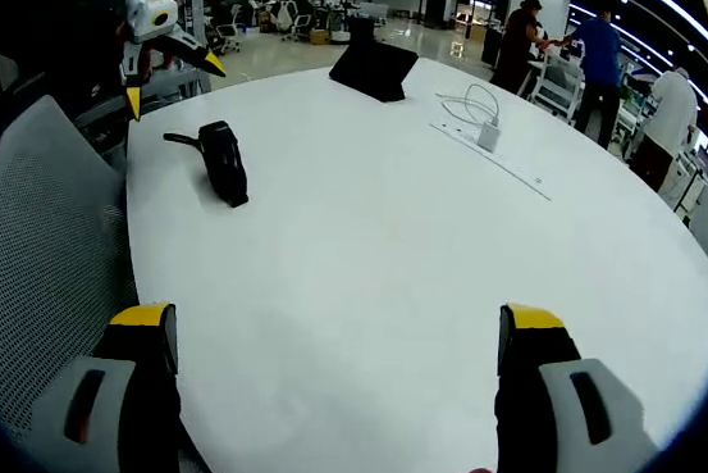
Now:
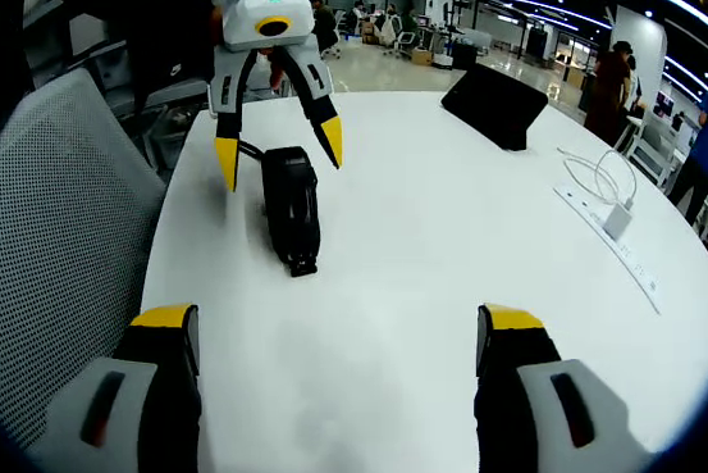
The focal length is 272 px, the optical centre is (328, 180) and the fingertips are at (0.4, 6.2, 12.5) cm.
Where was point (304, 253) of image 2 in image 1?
[238, 189]
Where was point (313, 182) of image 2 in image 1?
[234, 140]
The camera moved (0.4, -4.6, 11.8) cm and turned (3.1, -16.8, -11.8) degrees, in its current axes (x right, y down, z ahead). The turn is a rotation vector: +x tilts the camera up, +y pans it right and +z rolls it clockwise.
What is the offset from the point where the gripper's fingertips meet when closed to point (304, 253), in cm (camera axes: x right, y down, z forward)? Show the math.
Same point in image 1: (238, 189)
Lens distortion: small
Without the rotation = (238, 189) rotated by (-3.1, 16.8, 11.8) degrees = (319, 193)
Parallax in y = 193 - 253 = -60 px
Pixels from centre = 193 - 180 = 13 px
Depth = (focal length · move down - pixels from centre · move ahead) / parallax = (272 · (-4.6) - 13 · 11.8) / (-60) = (-1251.2 - 153.4) / (-60) = -1404.6 / (-60) = 23.4 cm
Right of the camera ≈ -2.1 cm
Down from the camera ≈ 6.4 cm
From the fingertips = (right, down, depth) - fingertips = (-2.1, 6.4, 23.4) - (0.4, 6.2, 12.5) = (-2.5, 0.2, 10.9) cm
If I closed now, would that point be between the fingertips? no
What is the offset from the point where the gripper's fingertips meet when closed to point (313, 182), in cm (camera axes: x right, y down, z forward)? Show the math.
Same point in image 1: (234, 140)
Lens distortion: too large to triangulate
Depth by eye ≈ 22.8 cm
Right of the camera = (x - centre x) · depth / focal length = (313 - 328) · 22.8 / 272 = -1.3 cm
Down from the camera = (y - centre y) · depth / focal length = (182 - 180) · 22.8 / 272 = 0.2 cm
From the fingertips = (right, down, depth) - fingertips = (-1.3, 0.2, 22.8) - (0.4, 6.2, 12.5) = (-1.7, -6.0, 10.3) cm
If I closed now, would that point be between the fingertips? no
